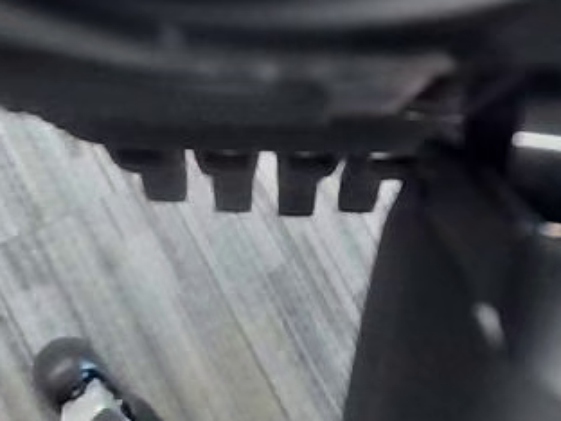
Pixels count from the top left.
Camera distance of the surface at column 344, row 265? -> around 25.1 inches
10 inches — is the surface at column 304, row 342 closer than that to the camera? -> no
Which of the two, the surface at column 58, row 137 or the surface at column 346, row 135, is further from the camera? -> the surface at column 58, row 137
how far away is the surface at column 524, row 405 from the camera in this shot -> around 1.7 inches
If you stretched a string from the surface at column 346, row 135 straight to the surface at column 344, row 265, how long would it be? -> around 22.7 inches
